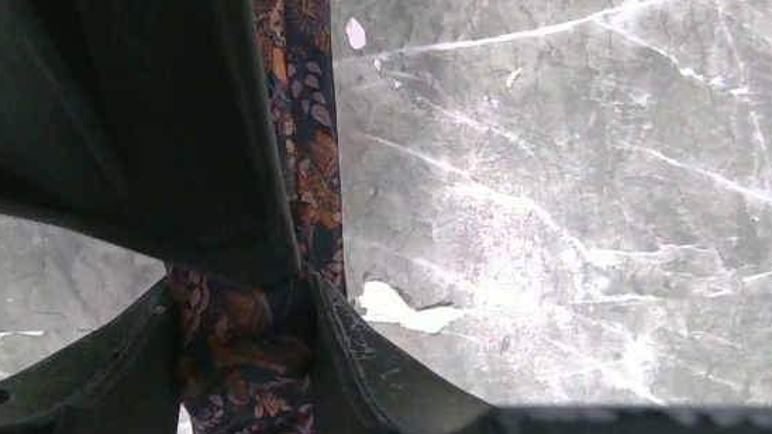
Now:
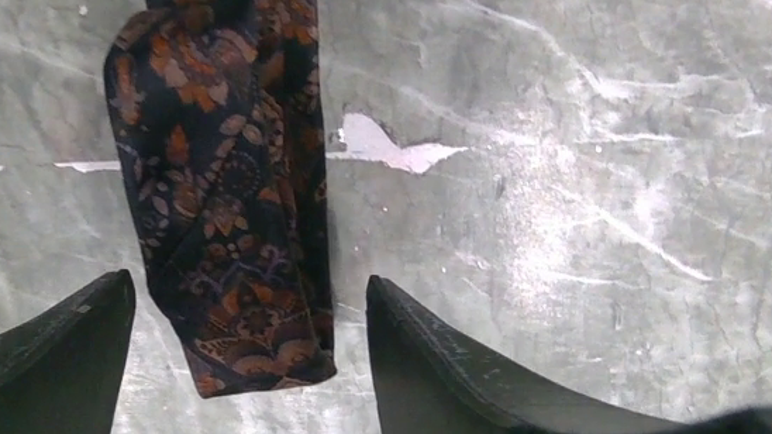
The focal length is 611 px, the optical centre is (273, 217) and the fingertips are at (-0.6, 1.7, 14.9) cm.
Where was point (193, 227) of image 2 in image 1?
[244, 409]
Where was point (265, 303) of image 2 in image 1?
out of view
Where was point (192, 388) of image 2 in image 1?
out of view
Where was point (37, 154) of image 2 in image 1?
[77, 320]
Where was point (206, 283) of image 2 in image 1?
out of view
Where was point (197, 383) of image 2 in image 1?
out of view
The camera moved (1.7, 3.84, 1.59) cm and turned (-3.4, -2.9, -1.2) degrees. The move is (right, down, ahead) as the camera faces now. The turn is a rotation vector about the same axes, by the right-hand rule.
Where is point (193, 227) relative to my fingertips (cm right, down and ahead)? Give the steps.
In image 1: (244, 409)
Lens distortion: small
Corrected for the turn = (244, 409) rotated by (3.4, 2.9, 1.2) degrees = (272, 369)
Disparity in y = 369 - 227 = 142 px
Pixels from centre = 369 - 217 = 152 px
Depth = (focal length * move down - pixels from centre * move ahead) / disparity = (611 * 3.84 - 152 * 1.59) / 142 = (2346.24 - 241.68) / 142 = 2104.56 / 142 = 14.8 cm
Right of the camera = (x - centre x) * depth / focal length = (193 - 273) * 14.8 / 611 = -1.9 cm
Down from the camera = (y - centre y) * depth / focal length = (227 - 217) * 14.8 / 611 = 0.2 cm
From the fingertips = (right, down, depth) - fingertips = (-1.9, 0.2, 14.8) - (-0.6, 1.7, 14.9) = (-1.3, -1.5, -0.1) cm
If I closed now, would that point be between the fingertips? maybe
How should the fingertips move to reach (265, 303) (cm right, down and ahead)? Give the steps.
In image 1: out of view, so can't triangulate
Depth: about 16.3 cm
Right of the camera = (x - centre x) * depth / focal length = (265 - 273) * 16.3 / 611 = -0.2 cm
Down from the camera = (y - centre y) * depth / focal length = (303 - 217) * 16.3 / 611 = 2.3 cm
From the fingertips = (right, down, depth) - fingertips = (-0.2, 2.3, 16.3) - (-0.6, 1.7, 14.9) = (0.4, 0.6, 1.4) cm
If I closed now, would that point be between the fingertips? maybe
